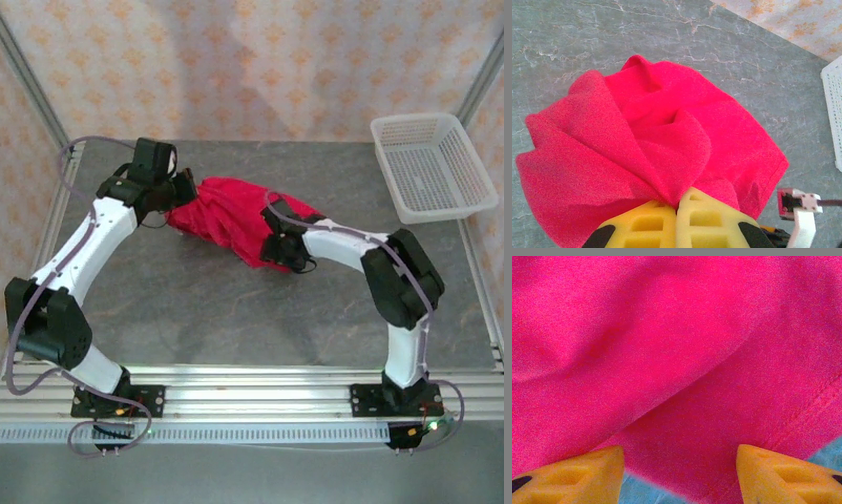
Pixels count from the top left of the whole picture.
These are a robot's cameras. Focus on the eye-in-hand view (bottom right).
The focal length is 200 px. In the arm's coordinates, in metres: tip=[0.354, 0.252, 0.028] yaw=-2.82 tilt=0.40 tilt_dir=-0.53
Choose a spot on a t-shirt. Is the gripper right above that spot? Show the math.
T-shirt: pixel (667, 349)
Where the gripper would land: (683, 448)
Gap right in the image ≈ -0.003 m
Gap up in the image ≈ 0.047 m
Image right, in the arm's axes = (cos(yaw), sin(yaw)) = (cos(-2.82), sin(-2.82)) = (-0.949, -0.316)
Image up, in the arm's axes = (-sin(yaw), cos(yaw)) = (0.316, -0.949)
Move = gap right × image right + gap up × image up = -0.003 × (-0.949, -0.316) + 0.047 × (0.316, -0.949) = (0.018, -0.044) m
New position = tip + move = (0.354, 0.252) + (0.018, -0.044) = (0.372, 0.208) m
Length of the move = √(0.018² + (-0.044)²) = 0.048 m
Lined up (within 0.02 m)? 0.048 ≥ 0.02, so no
